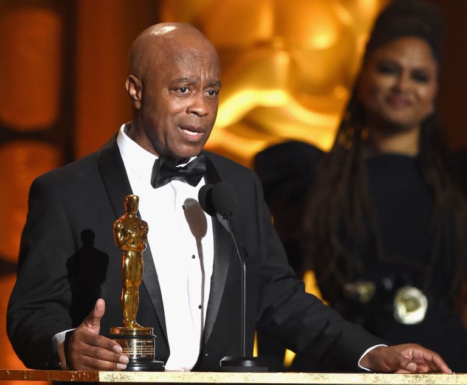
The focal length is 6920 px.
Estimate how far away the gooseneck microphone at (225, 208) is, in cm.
1423.9
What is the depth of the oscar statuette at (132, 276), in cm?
1410.8
